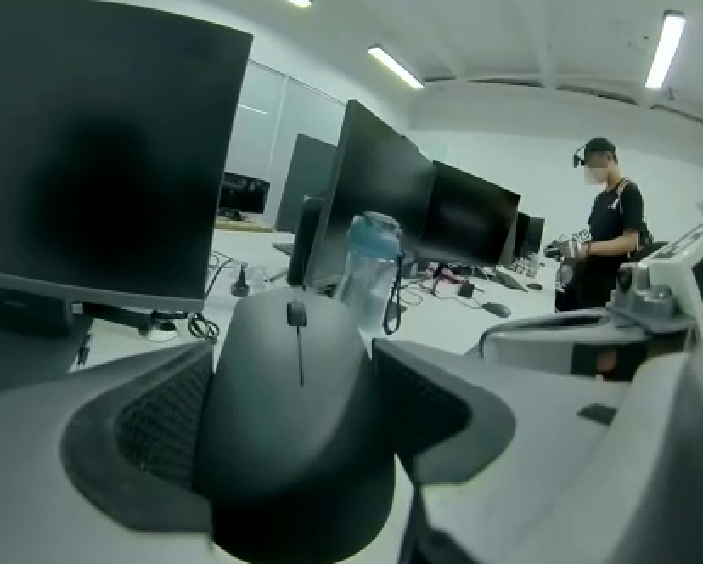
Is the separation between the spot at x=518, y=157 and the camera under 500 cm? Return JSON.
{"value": true}

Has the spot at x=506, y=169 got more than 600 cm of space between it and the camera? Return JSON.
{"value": false}

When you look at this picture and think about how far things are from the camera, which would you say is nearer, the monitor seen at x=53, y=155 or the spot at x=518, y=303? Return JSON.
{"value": "monitor seen at x=53, y=155"}

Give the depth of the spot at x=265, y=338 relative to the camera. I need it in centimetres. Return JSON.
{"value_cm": 9.4}

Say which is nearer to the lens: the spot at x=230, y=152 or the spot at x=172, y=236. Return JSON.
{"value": "spot at x=172, y=236"}

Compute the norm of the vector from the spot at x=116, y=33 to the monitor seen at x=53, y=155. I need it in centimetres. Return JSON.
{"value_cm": 13.9}

